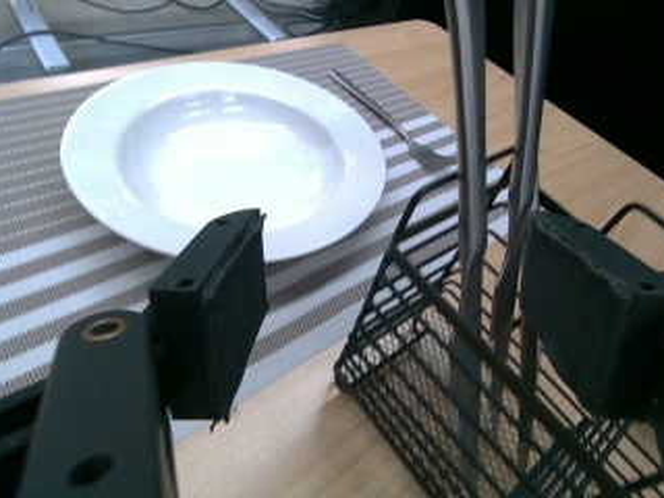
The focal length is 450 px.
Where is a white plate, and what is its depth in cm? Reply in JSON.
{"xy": [200, 140], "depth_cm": 34.5}
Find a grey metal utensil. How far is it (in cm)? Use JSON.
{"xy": [432, 160], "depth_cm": 40.8}
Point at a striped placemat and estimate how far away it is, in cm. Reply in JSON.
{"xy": [32, 268], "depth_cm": 25.5}
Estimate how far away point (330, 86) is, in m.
0.45
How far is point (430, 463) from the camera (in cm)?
22.4
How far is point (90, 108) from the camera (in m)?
0.30
